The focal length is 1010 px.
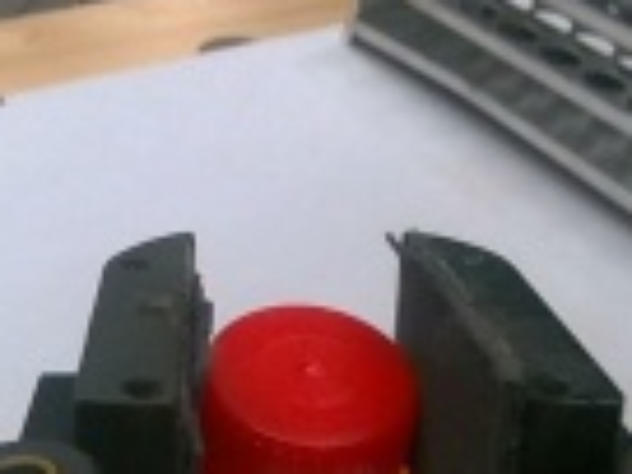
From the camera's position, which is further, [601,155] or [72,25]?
[72,25]

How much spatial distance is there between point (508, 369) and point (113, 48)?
46.3cm

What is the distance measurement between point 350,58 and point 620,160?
0.143 m

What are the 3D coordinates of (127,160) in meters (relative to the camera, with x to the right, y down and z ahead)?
(-0.076, -0.030, 0.400)

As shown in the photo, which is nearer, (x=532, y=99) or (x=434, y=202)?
(x=434, y=202)

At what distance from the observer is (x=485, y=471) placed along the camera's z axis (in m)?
0.083

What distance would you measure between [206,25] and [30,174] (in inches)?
7.98

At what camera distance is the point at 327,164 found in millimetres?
425

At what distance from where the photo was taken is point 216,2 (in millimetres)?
581

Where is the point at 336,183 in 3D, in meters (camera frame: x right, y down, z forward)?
(0.007, -0.021, 0.416)

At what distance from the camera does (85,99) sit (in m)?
0.430

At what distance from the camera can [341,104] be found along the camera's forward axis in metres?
0.468

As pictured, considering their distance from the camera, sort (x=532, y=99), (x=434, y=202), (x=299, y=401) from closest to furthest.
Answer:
1. (x=299, y=401)
2. (x=434, y=202)
3. (x=532, y=99)

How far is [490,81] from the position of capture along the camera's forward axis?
467 mm

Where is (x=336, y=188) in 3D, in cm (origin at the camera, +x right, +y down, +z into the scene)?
(0.7, -1.9, 41.2)

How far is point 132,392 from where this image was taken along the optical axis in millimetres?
79

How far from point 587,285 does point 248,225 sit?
0.422 ft

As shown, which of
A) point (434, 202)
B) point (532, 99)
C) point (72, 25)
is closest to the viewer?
point (434, 202)

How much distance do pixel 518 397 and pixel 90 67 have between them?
1.461ft

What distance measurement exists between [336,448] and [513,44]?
37.7 centimetres

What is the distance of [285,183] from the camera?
40.9 cm

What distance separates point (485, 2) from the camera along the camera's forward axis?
0.472 metres
